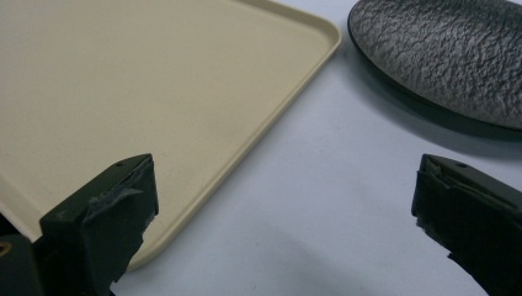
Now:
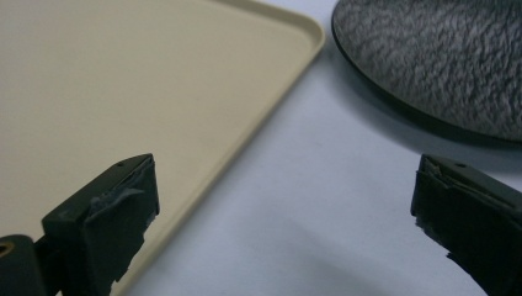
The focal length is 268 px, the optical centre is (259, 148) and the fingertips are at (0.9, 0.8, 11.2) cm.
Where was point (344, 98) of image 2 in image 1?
[358, 90]
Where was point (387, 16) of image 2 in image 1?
[395, 23]
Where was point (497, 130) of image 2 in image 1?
[494, 119]
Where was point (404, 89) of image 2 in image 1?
[413, 83]
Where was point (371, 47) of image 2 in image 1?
[382, 48]
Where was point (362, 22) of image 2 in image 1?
[374, 27]
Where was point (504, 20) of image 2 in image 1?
[498, 33]
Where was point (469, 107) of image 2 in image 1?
[469, 102]
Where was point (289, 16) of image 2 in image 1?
[308, 18]
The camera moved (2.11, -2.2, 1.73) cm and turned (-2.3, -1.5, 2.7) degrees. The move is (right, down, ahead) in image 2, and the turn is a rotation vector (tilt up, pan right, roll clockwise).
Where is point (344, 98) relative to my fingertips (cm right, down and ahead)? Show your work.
In image 1: (358, 90)
Lens distortion: small
Corrected for the turn = (358, 90) rotated by (2.3, 1.5, -2.7) degrees = (364, 73)
Disparity in y = 73 − 98 = -25 px
Pixels from centre = 73 − 148 = -75 px
Depth = (focal length × move down − pixels from centre × move ahead) ÷ disparity = (268 × (-2.2) − (-75) × 1.73) ÷ (-25) = (-589.6 − (-129.75)) ÷ (-25) = -459.85 ÷ (-25) = 18.4 cm
Right of the camera = (x − centre x) × depth ÷ focal length = (344 − 259) × 18.4 ÷ 268 = 5.8 cm
Down from the camera = (y − centre y) × depth ÷ focal length = (98 − 148) × 18.4 ÷ 268 = -3.4 cm
Offset = (right, down, depth) − fingertips = (5.8, -3.4, 18.4) − (0.9, 0.8, 11.2) = (4.9, -4.2, 7.2) cm
Would closing now pinch that exact spot? no
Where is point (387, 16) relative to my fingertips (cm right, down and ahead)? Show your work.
In image 1: (395, 23)
Lens distortion: small
Corrected for the turn = (395, 23) rotated by (2.3, 1.5, -2.7) degrees = (400, 1)
Disparity in y = 1 − 16 = -15 px
Pixels from centre = 1 − 148 = -147 px
Depth = (focal length × move down − pixels from centre × move ahead) ÷ disparity = (268 × (-2.2) − (-147) × 1.73) ÷ (-15) = (-589.6 − (-254.31)) ÷ (-15) = -335.29 ÷ (-15) = 22.4 cm
Right of the camera = (x − centre x) × depth ÷ focal length = (387 − 259) × 22.4 ÷ 268 = 10.7 cm
Down from the camera = (y − centre y) × depth ÷ focal length = (16 − 148) × 22.4 ÷ 268 = -11.0 cm
Offset = (right, down, depth) − fingertips = (10.7, -11.0, 22.4) − (0.9, 0.8, 11.2) = (9.8, -11.8, 11.2) cm
Would closing now pinch that exact spot? no
